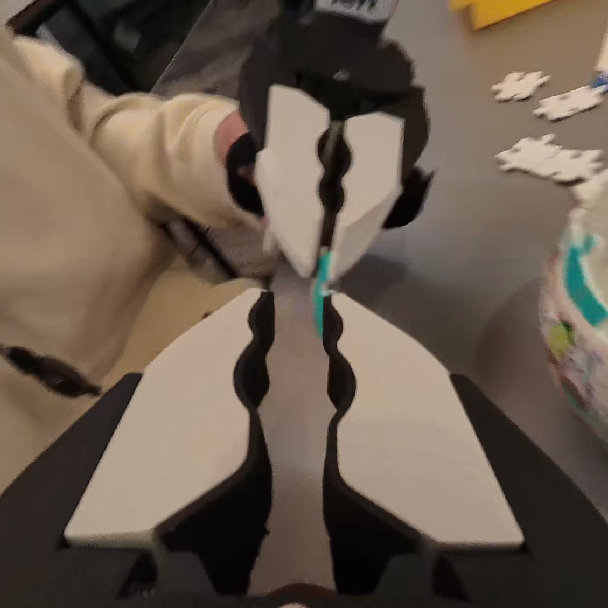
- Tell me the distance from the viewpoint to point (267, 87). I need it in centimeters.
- Approximately 20.0 cm.
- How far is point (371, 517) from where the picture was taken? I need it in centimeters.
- 6.5 cm or so.
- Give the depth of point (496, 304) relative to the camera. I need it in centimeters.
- I'd estimate 25.1 cm.
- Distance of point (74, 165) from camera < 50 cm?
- yes
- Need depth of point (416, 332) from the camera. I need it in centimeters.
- Maybe 26.3 cm.
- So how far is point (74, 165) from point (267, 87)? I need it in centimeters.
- About 21.8 cm.
